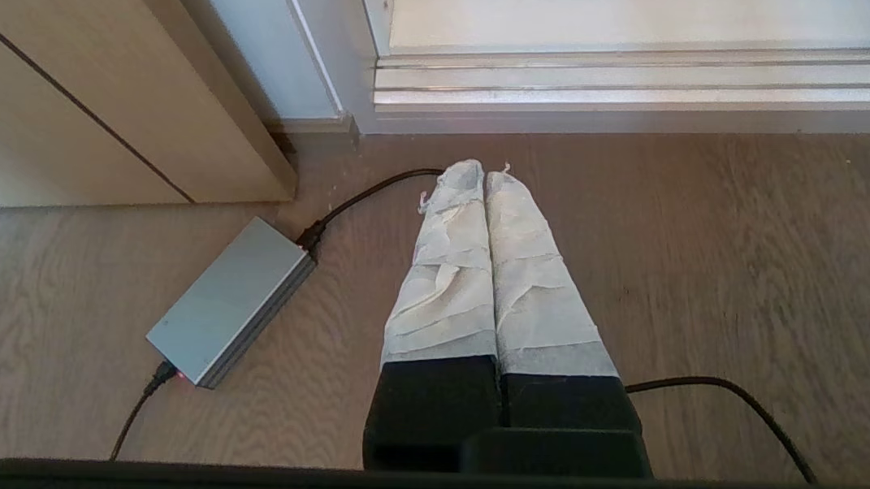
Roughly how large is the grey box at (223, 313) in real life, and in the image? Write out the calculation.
Physical size: about 20.5 cm
Edges: (175, 366), (289, 241)
Apparent size = sqrt((289 - 175)^2 + (366 - 241)^2) = 169 px
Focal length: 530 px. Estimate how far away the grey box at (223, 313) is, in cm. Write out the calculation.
Depth = focal length * physical size / apparent size = 530 * 20.5 / 169 = 64.3 cm
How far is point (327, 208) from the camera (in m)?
0.788
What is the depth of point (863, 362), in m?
0.648
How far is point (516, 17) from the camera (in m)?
0.825
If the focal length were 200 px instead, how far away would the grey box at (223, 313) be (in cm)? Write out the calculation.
Depth = focal length * physical size / apparent size = 200 * 20.5 / 169 = 24.3 cm
